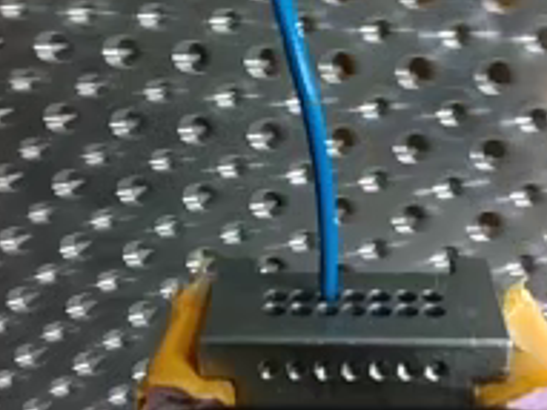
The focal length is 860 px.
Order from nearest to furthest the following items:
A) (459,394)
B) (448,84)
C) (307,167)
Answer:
(459,394)
(448,84)
(307,167)

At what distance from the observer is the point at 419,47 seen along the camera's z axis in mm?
213

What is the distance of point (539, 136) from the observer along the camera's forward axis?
0.212m

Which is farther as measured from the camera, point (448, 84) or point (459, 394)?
point (448, 84)

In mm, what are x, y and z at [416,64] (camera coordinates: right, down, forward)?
(36, -36, 216)

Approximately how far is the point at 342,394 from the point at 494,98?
119mm

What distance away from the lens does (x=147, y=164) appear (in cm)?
24.7

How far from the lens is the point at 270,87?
228 mm

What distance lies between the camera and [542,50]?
20.5 cm

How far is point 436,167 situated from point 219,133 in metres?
0.060

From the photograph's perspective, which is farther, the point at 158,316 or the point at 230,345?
the point at 158,316

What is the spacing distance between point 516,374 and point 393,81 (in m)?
0.118

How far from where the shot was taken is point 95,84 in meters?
0.245

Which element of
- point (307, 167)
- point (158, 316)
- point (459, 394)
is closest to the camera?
point (459, 394)

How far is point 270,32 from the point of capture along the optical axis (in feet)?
0.732

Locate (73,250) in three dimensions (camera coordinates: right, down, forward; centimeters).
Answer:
(-6.0, 1.4, 26.6)

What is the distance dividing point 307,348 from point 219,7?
0.133 metres

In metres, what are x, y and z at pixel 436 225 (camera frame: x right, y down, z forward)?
(0.044, 0.005, 0.228)

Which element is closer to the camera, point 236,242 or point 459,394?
point 459,394

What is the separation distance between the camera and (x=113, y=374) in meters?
0.277

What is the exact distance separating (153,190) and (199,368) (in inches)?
5.42

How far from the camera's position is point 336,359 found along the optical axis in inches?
4.46

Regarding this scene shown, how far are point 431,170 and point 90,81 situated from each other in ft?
0.321
